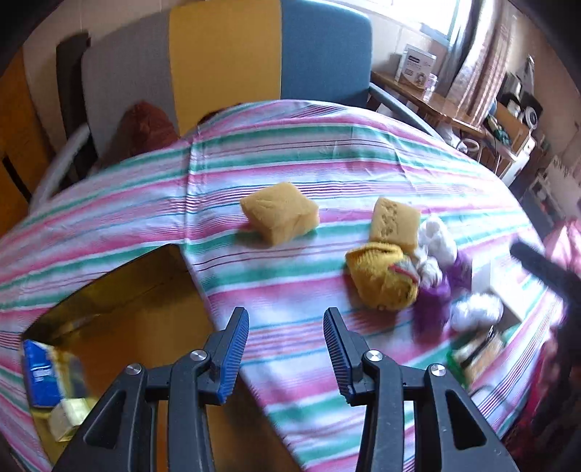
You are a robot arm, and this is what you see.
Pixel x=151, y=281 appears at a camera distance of 19.0 centimeters.
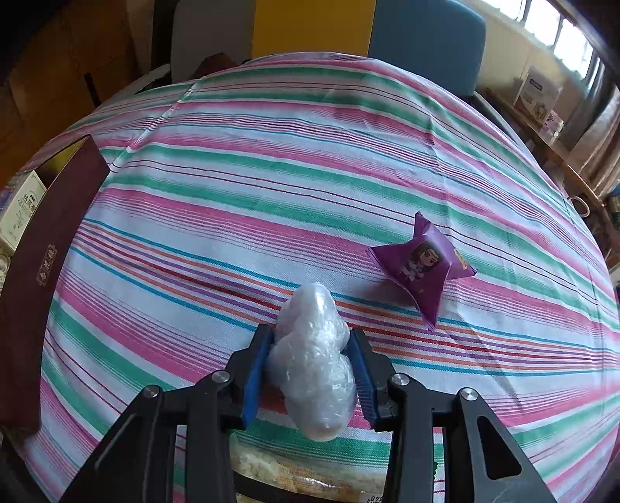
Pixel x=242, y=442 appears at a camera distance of 9.3 centimeters.
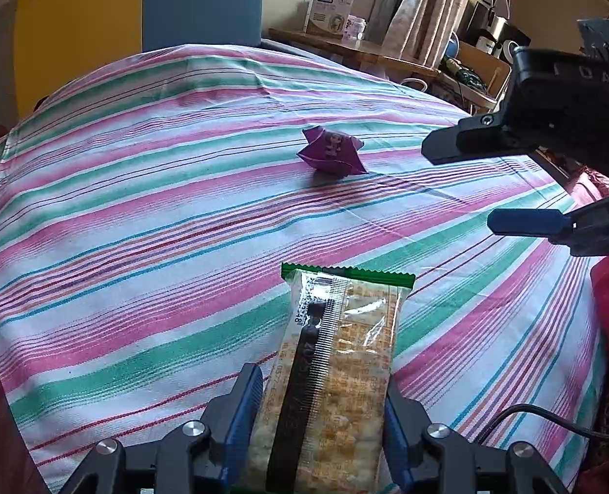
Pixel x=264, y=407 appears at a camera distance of 9.1 centimeters.
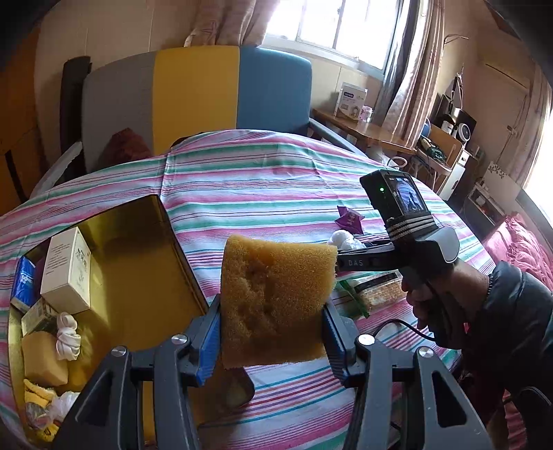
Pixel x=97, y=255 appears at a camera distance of 23.5 centimeters.
